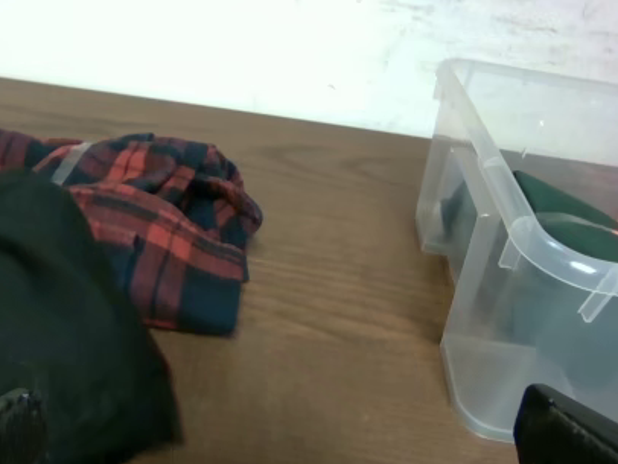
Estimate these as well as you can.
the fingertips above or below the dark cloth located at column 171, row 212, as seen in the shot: below
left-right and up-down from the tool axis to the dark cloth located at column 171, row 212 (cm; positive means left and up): [+6.3, -5.0]
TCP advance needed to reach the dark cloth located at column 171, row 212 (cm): 21.6
